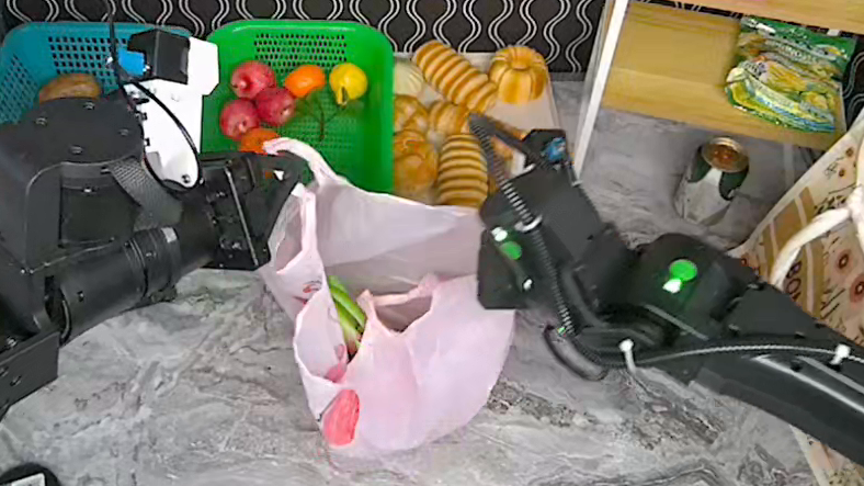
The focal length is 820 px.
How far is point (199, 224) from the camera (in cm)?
47.2
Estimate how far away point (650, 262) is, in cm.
52.3
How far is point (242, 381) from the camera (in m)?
0.929
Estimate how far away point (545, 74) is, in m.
1.201
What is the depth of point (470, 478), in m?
0.864
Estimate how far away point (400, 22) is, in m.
1.202
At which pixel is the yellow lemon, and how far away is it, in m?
(347, 81), 1.159 m
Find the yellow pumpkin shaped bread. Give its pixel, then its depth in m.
(519, 75), 1.179 m
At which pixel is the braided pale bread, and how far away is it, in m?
(412, 117), 1.131 m
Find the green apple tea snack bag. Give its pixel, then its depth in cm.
(789, 75), 97.4 cm
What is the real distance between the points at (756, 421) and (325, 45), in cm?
72.4
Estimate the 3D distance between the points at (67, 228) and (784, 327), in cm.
40.5
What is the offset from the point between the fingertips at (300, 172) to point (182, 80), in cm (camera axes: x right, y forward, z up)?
-6.4, -8.4, 5.6
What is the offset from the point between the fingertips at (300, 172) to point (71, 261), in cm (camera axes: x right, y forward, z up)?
-10.0, -17.0, -4.2
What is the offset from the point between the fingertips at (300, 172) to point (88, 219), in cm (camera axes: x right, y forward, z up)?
-8.6, -18.6, -2.0
